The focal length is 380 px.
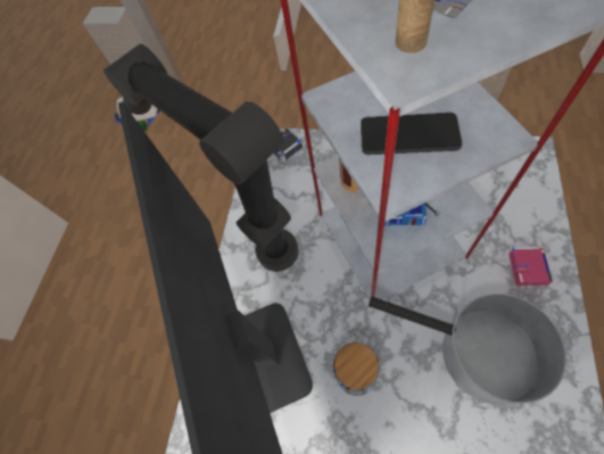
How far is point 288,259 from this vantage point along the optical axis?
935 millimetres

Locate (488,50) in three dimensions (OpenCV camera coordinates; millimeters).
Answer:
(176, -166, 356)

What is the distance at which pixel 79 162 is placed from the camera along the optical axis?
2500mm

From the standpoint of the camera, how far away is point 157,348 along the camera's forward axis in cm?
187.8

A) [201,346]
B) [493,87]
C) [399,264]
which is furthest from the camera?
[493,87]

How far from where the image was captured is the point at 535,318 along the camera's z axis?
75.9 cm

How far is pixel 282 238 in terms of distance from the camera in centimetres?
88.8

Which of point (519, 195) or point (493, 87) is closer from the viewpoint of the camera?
point (519, 195)

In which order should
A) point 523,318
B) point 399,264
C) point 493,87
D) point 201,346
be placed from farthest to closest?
point 493,87 > point 399,264 > point 523,318 > point 201,346

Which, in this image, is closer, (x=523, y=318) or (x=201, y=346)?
(x=201, y=346)

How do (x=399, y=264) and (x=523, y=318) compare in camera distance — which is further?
(x=399, y=264)

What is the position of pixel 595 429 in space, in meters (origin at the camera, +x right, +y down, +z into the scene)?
(0.566, 0.390, 0.729)

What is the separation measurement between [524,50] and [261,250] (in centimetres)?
71.6

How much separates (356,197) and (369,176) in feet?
0.743

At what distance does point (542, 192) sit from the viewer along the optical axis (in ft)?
3.173

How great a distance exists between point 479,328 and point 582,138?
1878mm

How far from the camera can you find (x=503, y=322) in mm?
835

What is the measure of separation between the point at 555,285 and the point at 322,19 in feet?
2.622

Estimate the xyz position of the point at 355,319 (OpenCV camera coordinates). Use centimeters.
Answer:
(12.4, 21.2, 88.5)

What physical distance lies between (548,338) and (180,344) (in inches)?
27.88

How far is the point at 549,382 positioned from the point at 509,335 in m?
0.130

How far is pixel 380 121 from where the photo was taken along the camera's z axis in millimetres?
587

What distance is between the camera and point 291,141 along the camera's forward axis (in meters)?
1.109
